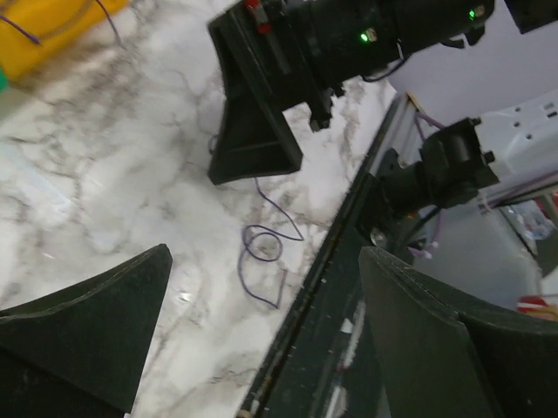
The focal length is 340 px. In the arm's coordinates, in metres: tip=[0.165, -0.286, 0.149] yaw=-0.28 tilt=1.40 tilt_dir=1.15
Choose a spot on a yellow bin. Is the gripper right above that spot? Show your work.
Yellow bin: at (57, 22)
Where the gripper would land: (151, 307)
Offset right in the picture ≈ -0.111 m
Offset up in the picture ≈ 0.158 m
Picture right, in the arm's axes = (cos(yaw), sin(yaw)) = (cos(-0.28), sin(-0.28)) = (0.961, -0.276)
Picture up, in the arm's axes = (-sin(yaw), cos(yaw)) = (0.276, 0.961)
Move = offset right × picture right + offset up × picture up = -0.111 × (0.961, -0.276) + 0.158 × (0.276, 0.961) = (-0.063, 0.182) m
Target = tip + move = (0.165, -0.286) + (-0.063, 0.182) = (0.102, -0.104) m
Distance to move = √((-0.063)² + 0.182²) = 0.193 m
Lined up (within 0.02 m)? 0.193 ≥ 0.02, so no
